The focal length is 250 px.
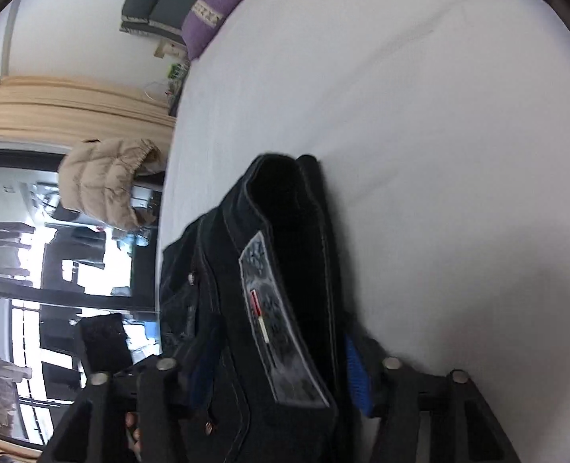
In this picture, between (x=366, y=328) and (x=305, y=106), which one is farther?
(x=305, y=106)

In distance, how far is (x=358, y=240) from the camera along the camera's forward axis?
0.379 ft

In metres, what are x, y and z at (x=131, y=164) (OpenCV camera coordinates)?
(-0.812, -0.377, 1.090)

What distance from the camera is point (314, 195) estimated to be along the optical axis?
12.3 centimetres

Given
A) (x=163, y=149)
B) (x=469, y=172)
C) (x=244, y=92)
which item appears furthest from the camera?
(x=163, y=149)

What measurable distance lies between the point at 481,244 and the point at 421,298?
1.29 inches

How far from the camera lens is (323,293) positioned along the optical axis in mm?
104

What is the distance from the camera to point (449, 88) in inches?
3.23

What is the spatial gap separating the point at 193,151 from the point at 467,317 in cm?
46.7

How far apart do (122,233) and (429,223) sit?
68.69 inches

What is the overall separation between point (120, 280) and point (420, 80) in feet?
9.171

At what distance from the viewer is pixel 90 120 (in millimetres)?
1102

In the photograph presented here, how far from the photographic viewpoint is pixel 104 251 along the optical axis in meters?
1.939

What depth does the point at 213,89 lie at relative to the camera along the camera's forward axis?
0.427 m

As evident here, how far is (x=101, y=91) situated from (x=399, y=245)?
2072mm

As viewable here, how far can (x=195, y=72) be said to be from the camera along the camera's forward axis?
75.6 centimetres

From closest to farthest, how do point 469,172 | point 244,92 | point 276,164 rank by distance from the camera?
1. point 469,172
2. point 276,164
3. point 244,92

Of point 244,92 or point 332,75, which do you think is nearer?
point 332,75

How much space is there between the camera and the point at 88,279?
1963 mm

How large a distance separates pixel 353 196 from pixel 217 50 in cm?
70.4

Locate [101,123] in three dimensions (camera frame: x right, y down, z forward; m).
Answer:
(-1.184, -0.746, 1.153)

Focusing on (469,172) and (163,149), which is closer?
(469,172)

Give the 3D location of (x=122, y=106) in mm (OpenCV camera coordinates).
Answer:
(-1134, -927, 1291)
